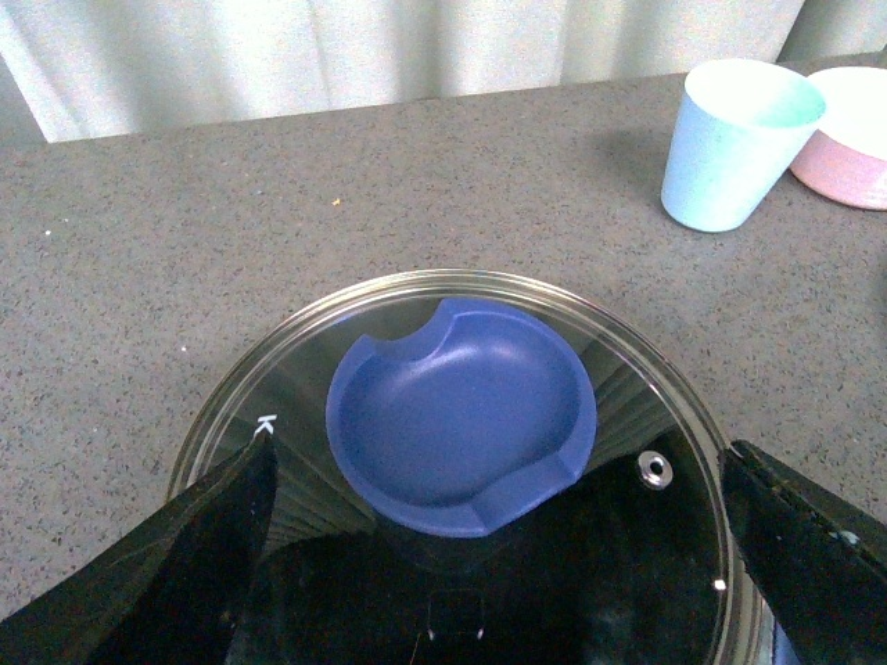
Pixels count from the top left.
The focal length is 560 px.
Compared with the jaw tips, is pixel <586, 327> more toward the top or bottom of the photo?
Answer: Pixel <586, 327> is closer to the top edge than the jaw tips.
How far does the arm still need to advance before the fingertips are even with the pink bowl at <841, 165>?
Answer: 0.289m along the approach axis.
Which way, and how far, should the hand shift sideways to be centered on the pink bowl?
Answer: 0.252m right to line up with the pink bowl.
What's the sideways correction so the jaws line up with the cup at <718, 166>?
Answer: Estimate: 0.149m right.
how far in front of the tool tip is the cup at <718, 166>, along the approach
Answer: Something like 0.242m.
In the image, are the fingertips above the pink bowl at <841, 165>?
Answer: No.
